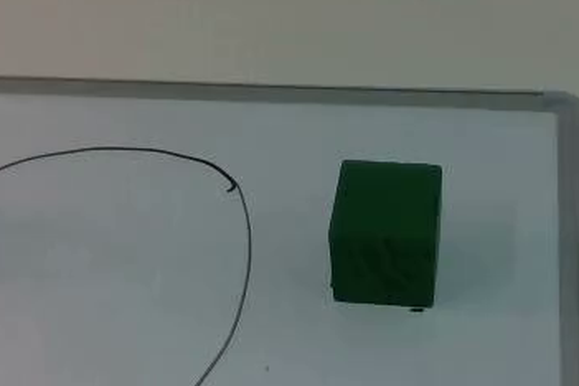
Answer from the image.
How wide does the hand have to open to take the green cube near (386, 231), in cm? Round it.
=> 5 cm
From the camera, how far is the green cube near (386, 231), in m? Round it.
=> 0.45 m
